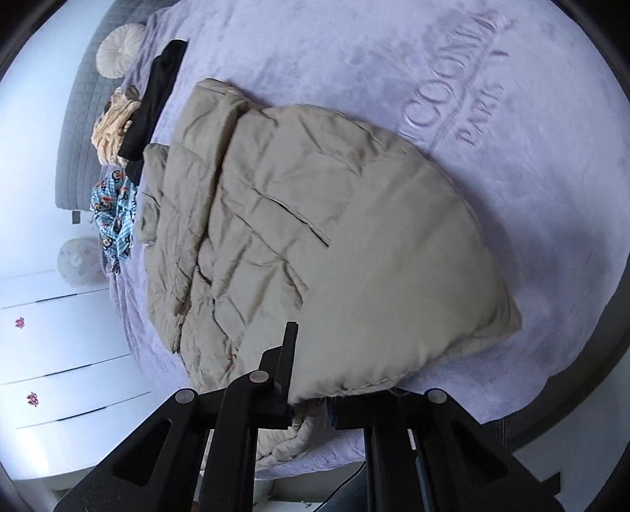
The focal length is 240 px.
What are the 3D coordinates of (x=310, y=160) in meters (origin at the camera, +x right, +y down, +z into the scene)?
(0.001, -0.085, 0.177)

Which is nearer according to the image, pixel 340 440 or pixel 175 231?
pixel 340 440

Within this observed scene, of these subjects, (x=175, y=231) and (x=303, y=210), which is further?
(x=175, y=231)

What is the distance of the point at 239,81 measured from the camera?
0.27 metres

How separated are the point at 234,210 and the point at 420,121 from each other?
0.21m

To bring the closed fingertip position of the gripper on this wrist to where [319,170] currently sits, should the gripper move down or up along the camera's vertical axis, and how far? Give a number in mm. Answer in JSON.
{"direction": "up", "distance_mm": 110}

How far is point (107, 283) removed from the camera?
178.6 centimetres

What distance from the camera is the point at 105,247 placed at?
0.71 m

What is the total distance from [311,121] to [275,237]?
0.342ft

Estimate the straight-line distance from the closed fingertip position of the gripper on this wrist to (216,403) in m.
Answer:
0.07

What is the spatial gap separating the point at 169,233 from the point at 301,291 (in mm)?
299

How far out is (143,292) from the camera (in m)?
0.69

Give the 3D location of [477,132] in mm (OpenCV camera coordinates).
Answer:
(101, -82, 102)

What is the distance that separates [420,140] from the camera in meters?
0.13

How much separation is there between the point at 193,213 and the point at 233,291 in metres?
0.13

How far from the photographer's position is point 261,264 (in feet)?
0.74

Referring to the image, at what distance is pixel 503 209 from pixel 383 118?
4.14 inches

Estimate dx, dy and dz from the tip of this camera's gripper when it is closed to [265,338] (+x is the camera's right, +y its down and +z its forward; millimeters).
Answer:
(-40, 27, 86)

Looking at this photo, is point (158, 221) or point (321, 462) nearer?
point (321, 462)

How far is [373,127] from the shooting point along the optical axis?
143 millimetres

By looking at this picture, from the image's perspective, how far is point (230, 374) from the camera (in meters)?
0.29

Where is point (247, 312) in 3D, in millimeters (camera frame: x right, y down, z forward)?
(-62, 44, 239)

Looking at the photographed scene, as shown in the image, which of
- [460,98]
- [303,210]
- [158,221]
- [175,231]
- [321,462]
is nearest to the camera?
[460,98]

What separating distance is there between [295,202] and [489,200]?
14.0 centimetres

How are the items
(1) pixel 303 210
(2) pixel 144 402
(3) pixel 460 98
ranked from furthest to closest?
(2) pixel 144 402
(1) pixel 303 210
(3) pixel 460 98

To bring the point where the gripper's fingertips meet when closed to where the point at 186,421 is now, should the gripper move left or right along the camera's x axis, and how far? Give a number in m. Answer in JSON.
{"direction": "left", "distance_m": 0.036}

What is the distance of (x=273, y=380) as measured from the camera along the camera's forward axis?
76 mm
